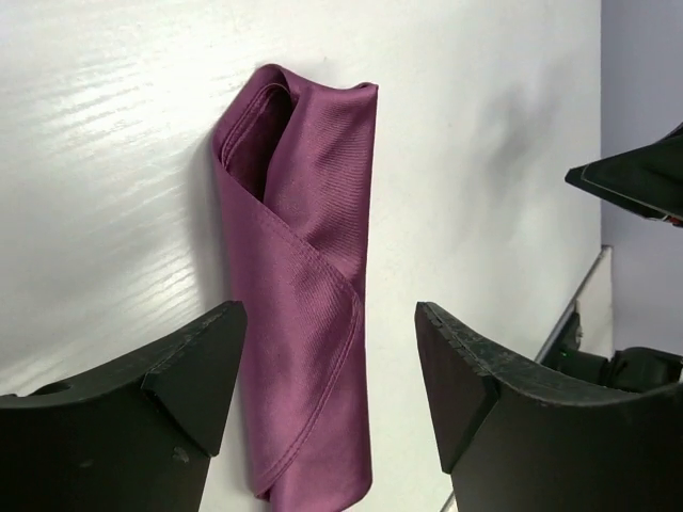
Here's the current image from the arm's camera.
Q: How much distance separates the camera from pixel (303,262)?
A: about 20 cm
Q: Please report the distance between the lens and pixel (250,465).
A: about 23 cm
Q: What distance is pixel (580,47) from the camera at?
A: about 52 cm
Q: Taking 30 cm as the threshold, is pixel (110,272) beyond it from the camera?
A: nope
